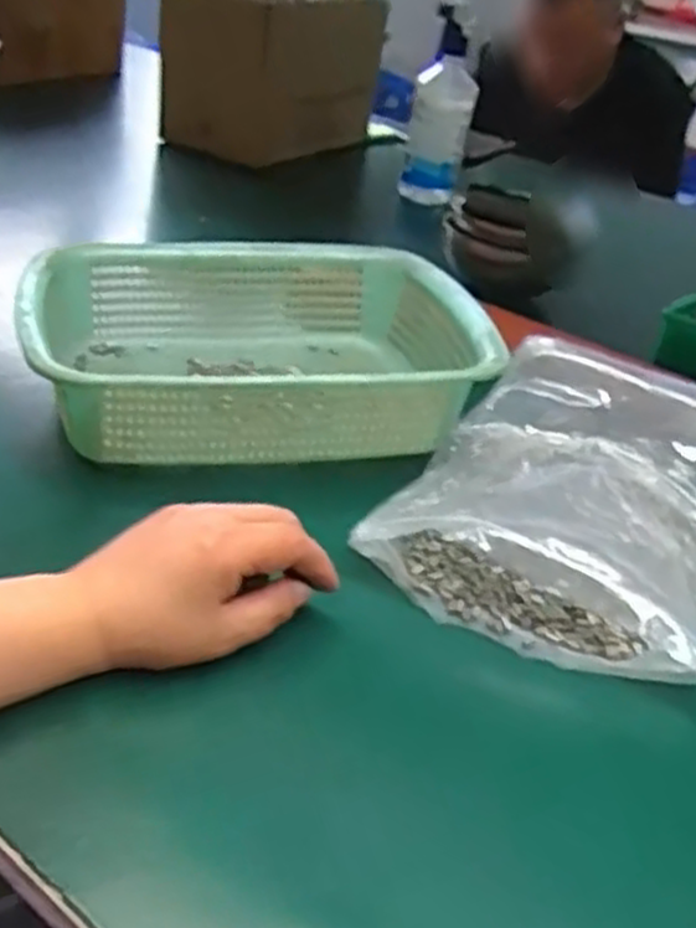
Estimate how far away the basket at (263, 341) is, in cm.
65.2
